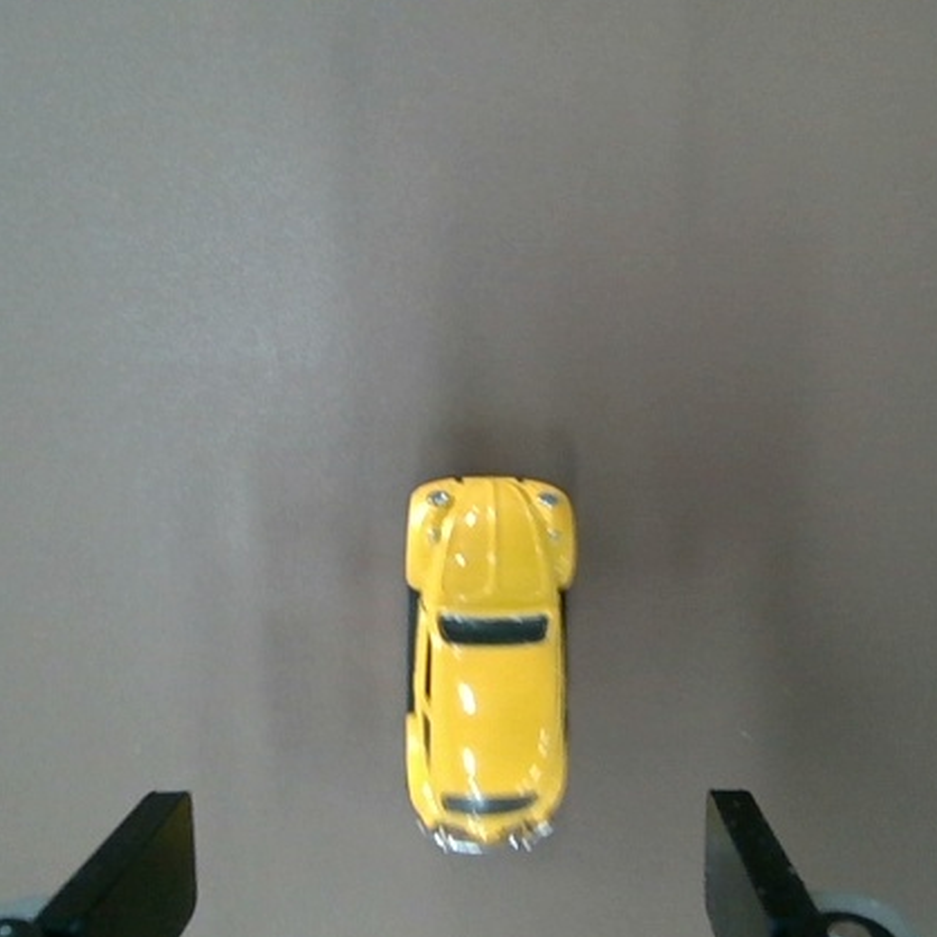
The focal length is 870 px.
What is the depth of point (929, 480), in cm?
26.8
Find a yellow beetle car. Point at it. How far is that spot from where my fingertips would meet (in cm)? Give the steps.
Where the fingertips would meet: pixel (452, 806), depth: about 16.4 cm
Yellow beetle car: pixel (492, 536), depth: about 23.3 cm
Ahead = object depth - fingertip depth = 23.3 - 16.4 = 6.9 cm
Right of the fingertips: about 0.6 cm
Down from the fingertips: about -4.7 cm
Distance = sqrt(ahead^2 + right^2 + down^2) = sqrt(6.9^2 + 0.6^2 + (-4.7)^2) = 8.4 cm
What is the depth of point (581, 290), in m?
0.250
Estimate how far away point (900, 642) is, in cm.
27.2
